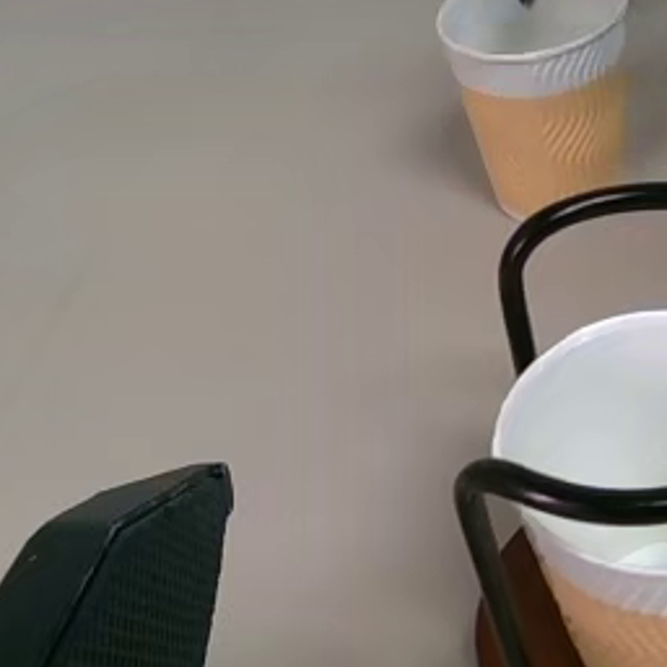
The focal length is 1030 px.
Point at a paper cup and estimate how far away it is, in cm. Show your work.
Position in the image: (541, 81)
Edges: (465, 108), (618, 56)
Size in the image = sqrt((618 - 465)^2 + (108 - 56)^2) = 162 px
Actual size: about 6.0 cm
Distance from the camera = focal length * actual size / size in the image = 1030 * 6.0 / 162 = 38.1 cm
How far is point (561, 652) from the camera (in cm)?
27.4
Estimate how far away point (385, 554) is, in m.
0.31
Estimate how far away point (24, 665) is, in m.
0.07
